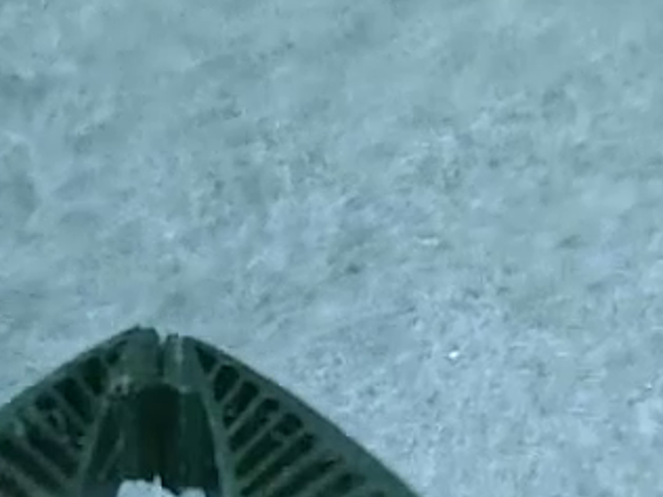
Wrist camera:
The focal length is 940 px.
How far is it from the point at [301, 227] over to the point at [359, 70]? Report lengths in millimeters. about 40 millimeters
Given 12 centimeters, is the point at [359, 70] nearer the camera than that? no
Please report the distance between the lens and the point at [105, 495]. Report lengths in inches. about 4.3 inches
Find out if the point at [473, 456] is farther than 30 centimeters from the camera no
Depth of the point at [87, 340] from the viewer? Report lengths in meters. about 0.213 meters
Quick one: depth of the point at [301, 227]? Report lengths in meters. about 0.221 meters
